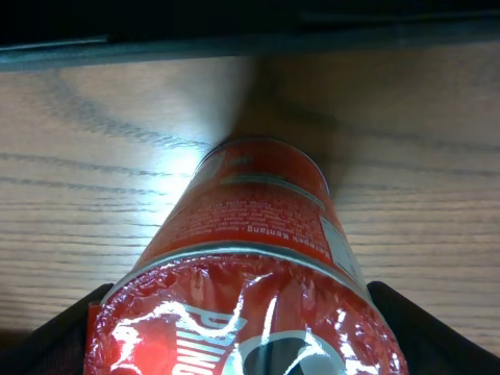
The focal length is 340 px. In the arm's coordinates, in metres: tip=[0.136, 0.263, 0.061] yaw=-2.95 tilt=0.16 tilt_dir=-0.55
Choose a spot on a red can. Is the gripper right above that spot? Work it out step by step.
Red can: pixel (241, 300)
Spot straight below the gripper: (255, 208)
Gap right in the picture ≈ 0.004 m
Gap up in the picture ≈ 0.021 m (as if seen from straight overhead; perspective puts the point's pixel below the landing spot)
Picture right, in the arm's axes = (cos(yaw), sin(yaw)) = (cos(-2.95), sin(-2.95)) = (-0.982, -0.190)
Picture up, in the arm's axes = (-sin(yaw), cos(yaw)) = (0.190, -0.982)
Move = gap right × picture right + gap up × picture up = 0.004 × (-0.982, -0.190) + 0.021 × (0.190, -0.982) = (0.000, -0.021) m
Target = tip + move = (0.136, 0.263) + (0.000, -0.021) = (0.136, 0.242) m
Distance to move = √(0.000² + (-0.021)²) = 0.021 m
Lined up (within 0.02 m)? 0.021 ≥ 0.02, so no
